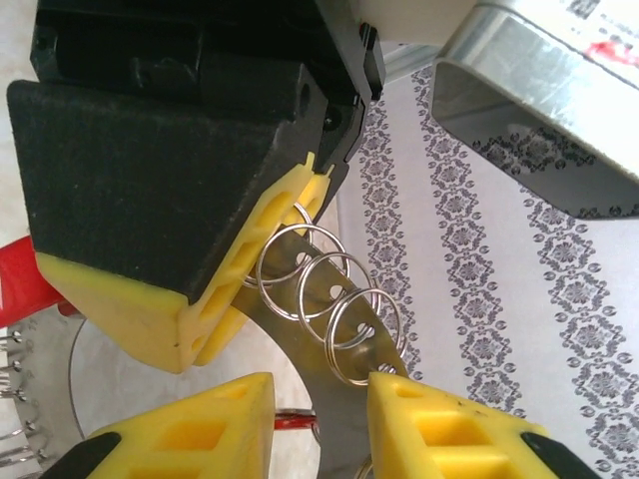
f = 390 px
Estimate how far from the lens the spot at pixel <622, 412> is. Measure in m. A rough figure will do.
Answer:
Maybe 0.48 m.
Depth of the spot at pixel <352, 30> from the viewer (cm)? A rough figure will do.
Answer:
I'd estimate 8 cm.
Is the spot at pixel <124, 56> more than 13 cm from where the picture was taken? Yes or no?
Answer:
No.
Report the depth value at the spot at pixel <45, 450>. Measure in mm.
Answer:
Close to 243 mm.
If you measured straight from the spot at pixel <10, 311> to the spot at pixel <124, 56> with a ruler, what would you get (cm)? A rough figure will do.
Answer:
Somewhere around 7 cm.
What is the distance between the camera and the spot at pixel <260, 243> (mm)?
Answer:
88 mm, roughly.
